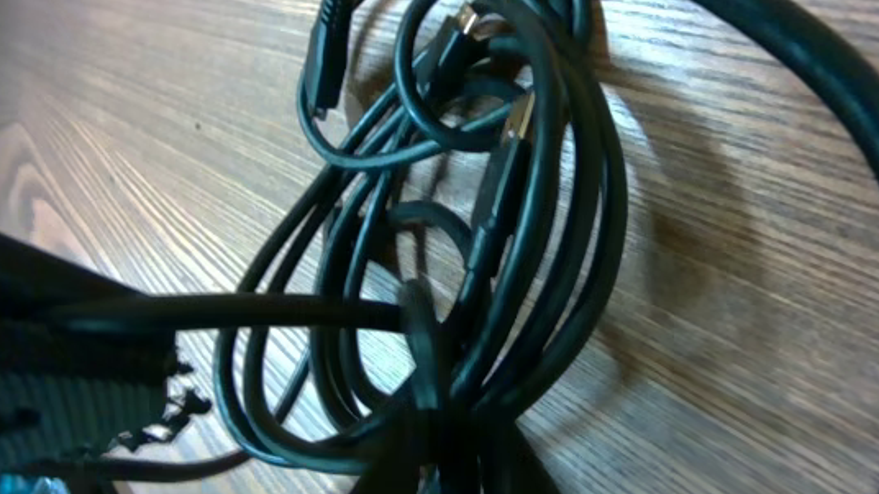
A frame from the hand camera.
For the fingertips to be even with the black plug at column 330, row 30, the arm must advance 115 mm.
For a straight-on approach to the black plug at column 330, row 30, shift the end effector 43 mm to the left and 59 mm up.
